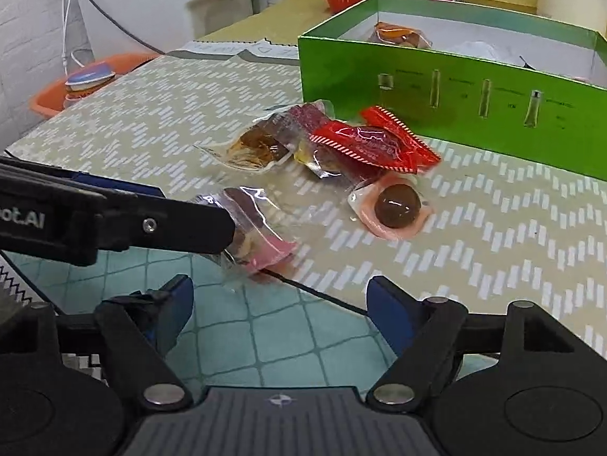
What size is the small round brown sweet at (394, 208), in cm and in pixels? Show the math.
Actual size ≈ 2.7 cm
Edge pixels: (379, 221), (416, 191)
Apparent size = √((416 − 379)² + (221 − 191)²) = 48 px
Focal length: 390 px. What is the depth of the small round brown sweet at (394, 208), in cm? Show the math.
Depth = focal length × actual size / apparent size = 390 × 2.7 / 48 = 21.9 cm
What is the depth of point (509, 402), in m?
0.05
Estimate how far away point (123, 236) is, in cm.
10.8
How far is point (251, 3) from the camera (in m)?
0.85
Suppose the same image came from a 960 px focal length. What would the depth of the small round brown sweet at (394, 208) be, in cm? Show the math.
Depth = focal length × actual size / apparent size = 960 × 2.7 / 48 = 54.0 cm
